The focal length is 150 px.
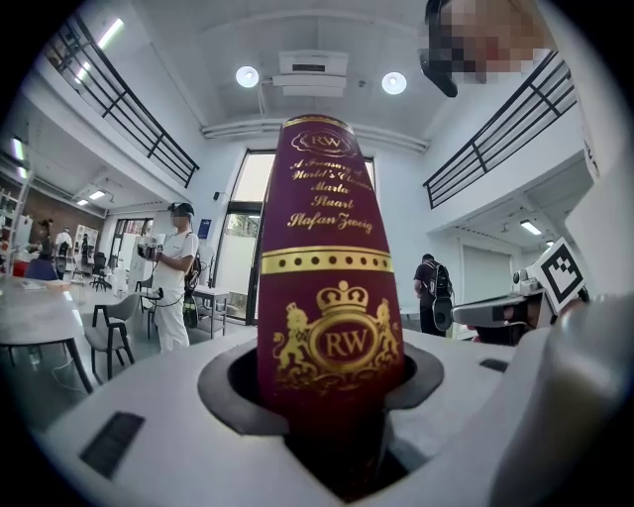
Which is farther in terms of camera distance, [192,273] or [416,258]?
[416,258]

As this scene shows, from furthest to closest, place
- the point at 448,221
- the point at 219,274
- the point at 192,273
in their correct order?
the point at 219,274 → the point at 448,221 → the point at 192,273

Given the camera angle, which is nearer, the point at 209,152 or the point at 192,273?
the point at 192,273

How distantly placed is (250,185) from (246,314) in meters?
3.171

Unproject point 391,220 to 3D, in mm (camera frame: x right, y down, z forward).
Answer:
(1631, -727, 3144)

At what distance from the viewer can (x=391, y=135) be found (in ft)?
10.258

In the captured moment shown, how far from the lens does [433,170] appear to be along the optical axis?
3023 millimetres

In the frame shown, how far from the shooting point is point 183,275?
109.8cm

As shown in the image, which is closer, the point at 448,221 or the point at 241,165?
the point at 448,221

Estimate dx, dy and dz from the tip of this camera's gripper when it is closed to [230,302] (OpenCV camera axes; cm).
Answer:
(-202.5, 108.4, 291.4)

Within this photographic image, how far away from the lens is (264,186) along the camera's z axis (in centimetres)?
353.9

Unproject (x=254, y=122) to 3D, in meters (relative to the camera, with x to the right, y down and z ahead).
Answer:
(-1.679, -3.369, 2.963)

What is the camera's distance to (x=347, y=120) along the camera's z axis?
10.036 feet

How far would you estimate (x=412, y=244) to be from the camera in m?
3.063

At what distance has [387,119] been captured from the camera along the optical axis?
111.96 inches

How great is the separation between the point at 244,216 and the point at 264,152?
6.726ft

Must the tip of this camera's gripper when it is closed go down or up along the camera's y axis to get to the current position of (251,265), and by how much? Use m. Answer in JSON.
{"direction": "down", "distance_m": 0.239}

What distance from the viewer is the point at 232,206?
10.896 ft

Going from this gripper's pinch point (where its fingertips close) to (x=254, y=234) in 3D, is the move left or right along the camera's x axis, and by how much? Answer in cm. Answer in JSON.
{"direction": "left", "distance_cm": 151.8}

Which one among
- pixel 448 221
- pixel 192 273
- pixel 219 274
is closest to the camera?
pixel 192 273

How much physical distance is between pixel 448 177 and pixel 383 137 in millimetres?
1929

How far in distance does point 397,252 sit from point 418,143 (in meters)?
3.188

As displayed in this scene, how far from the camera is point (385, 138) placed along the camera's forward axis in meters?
3.206

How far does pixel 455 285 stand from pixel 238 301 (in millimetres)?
5189

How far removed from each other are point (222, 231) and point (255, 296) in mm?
1751

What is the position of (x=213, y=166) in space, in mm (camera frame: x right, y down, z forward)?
(-2842, -2310, 3218)

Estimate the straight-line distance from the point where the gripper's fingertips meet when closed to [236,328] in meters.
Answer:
3.322
